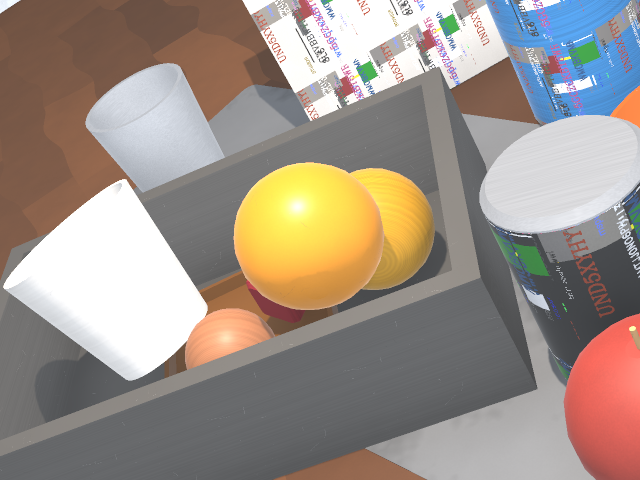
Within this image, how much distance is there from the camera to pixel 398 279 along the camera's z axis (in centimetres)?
61.9

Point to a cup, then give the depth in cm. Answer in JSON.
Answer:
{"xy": [111, 284], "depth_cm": 57.8}

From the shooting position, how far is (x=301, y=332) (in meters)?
0.53

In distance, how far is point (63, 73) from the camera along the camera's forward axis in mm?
1174

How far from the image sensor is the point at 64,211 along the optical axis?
0.92 m

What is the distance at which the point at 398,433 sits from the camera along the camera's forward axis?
1.814 feet

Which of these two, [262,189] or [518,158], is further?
[262,189]

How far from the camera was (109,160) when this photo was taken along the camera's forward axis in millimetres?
957

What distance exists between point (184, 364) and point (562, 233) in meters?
0.29

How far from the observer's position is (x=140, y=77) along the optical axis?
757 mm

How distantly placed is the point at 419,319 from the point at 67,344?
30.4 cm

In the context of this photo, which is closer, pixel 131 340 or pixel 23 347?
pixel 131 340

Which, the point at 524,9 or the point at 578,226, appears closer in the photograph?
the point at 578,226

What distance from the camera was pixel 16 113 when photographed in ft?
3.76

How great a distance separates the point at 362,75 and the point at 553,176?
1.039 ft

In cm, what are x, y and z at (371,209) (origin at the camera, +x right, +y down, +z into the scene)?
(2.5, -1.5, 55.3)

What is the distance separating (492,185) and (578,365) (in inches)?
3.40

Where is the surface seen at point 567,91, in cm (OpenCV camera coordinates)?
(14.3, -8.6, 65.0)
